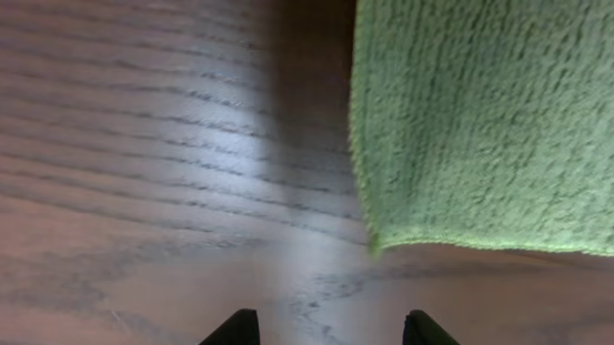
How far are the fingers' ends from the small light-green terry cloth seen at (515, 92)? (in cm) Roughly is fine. 8
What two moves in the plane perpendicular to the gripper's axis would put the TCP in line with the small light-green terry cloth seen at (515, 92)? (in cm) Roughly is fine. 5 right and 5 up
